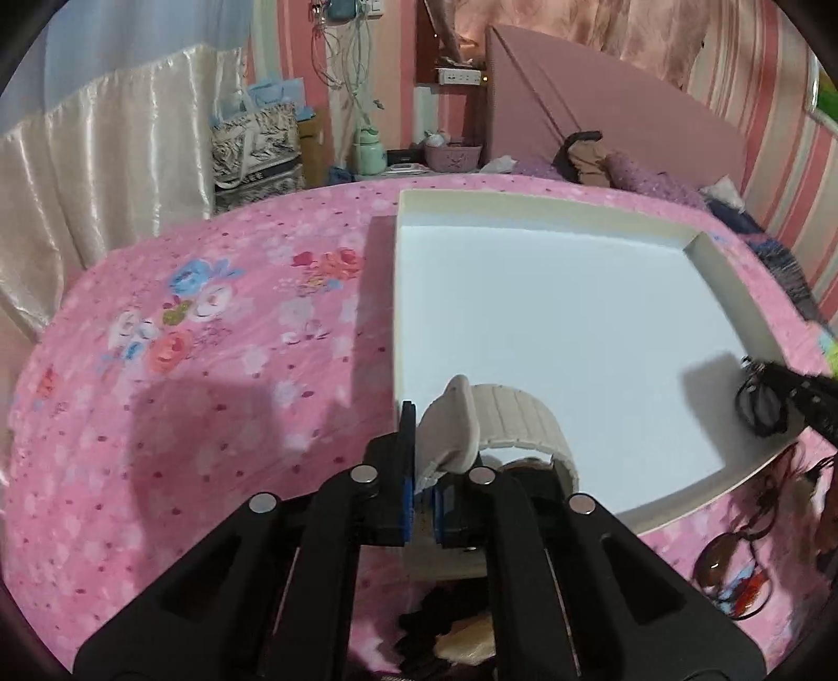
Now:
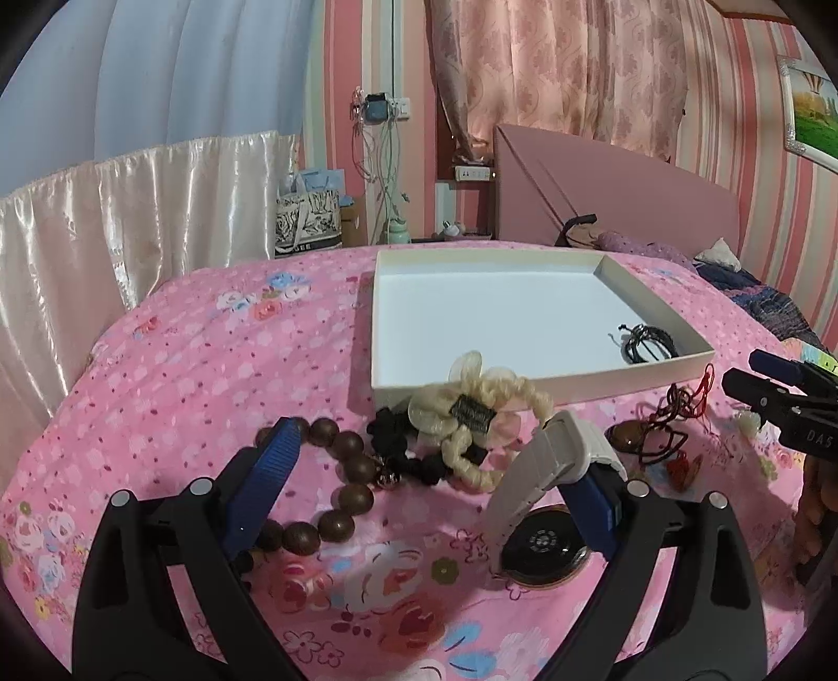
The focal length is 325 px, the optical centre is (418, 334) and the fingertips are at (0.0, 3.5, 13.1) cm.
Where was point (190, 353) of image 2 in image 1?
[85, 458]
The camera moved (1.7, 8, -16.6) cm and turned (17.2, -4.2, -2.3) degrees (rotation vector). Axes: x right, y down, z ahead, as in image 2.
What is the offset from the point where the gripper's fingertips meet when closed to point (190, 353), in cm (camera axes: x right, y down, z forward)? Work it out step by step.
Same point in image 1: (85, 458)
Lens distortion: too large to triangulate
Depth: about 25.6 cm
Right of the camera: about -22.0 cm
Down from the camera: about 1.9 cm
Offset = (right, down, depth) - fingertips = (-22.0, 1.9, 25.6) - (0.0, 3.5, 13.1) = (-22.0, -1.6, 12.5) cm
Would closing now pinch that exact spot? no
